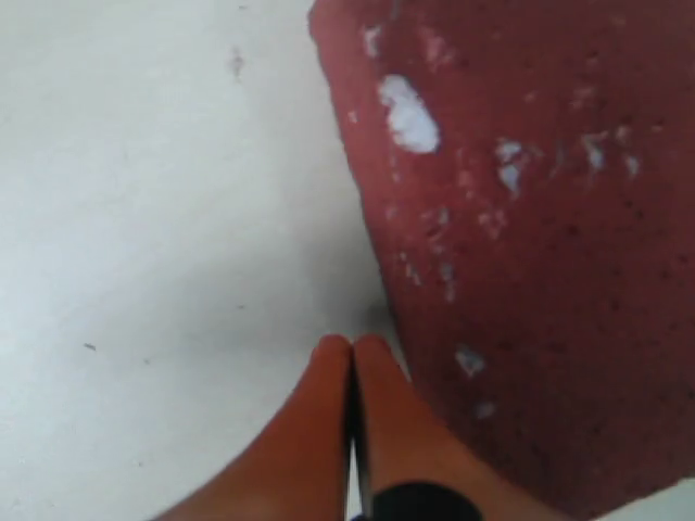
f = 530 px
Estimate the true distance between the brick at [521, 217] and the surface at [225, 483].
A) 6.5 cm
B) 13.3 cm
A
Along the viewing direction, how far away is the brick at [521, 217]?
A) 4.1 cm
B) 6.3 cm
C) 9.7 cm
C
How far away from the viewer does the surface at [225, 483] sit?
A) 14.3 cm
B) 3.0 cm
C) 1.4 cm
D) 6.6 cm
D
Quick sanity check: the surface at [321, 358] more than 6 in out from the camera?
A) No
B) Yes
A
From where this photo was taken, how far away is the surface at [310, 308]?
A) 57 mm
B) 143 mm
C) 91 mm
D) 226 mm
B
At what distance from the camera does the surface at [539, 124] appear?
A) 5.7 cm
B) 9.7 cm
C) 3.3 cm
B
